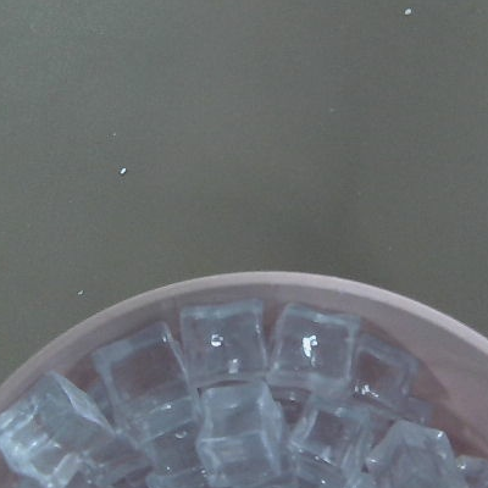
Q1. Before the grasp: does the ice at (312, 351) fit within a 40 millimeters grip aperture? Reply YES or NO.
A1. YES

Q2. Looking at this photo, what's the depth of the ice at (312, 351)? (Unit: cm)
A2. 16.9 centimeters

